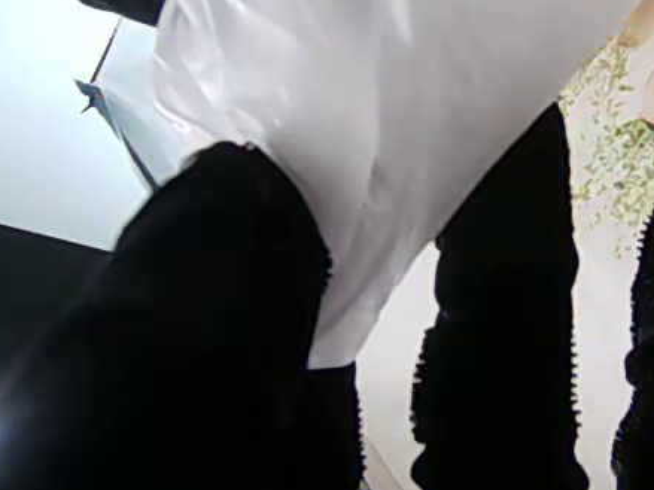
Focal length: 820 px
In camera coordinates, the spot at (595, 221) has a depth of 78 cm.
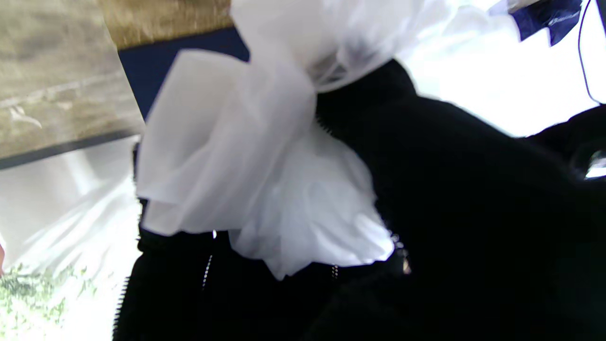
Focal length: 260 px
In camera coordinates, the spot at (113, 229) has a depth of 46 cm.
